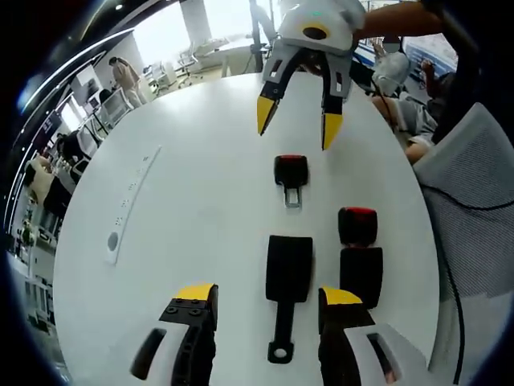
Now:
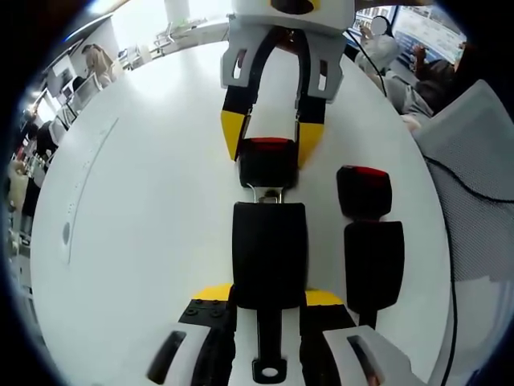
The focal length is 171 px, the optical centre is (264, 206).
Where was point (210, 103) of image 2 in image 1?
[245, 148]
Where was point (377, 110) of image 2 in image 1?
[383, 148]
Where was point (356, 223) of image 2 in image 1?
[348, 248]
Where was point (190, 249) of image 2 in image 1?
[234, 262]
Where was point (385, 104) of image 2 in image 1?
[392, 139]
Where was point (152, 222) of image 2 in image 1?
[205, 241]
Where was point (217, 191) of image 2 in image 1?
[254, 223]
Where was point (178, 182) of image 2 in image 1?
[225, 215]
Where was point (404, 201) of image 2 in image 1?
[395, 230]
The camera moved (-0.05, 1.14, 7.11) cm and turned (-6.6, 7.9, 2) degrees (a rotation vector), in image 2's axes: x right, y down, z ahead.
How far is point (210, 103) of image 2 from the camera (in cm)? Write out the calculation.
Match in image 1: (245, 148)
Lens distortion: too large to triangulate
Depth ≈ 20.1 cm
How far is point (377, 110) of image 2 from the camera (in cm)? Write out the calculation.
Match in image 1: (383, 148)
Lens distortion: too large to triangulate
Depth ≈ 21.4 cm
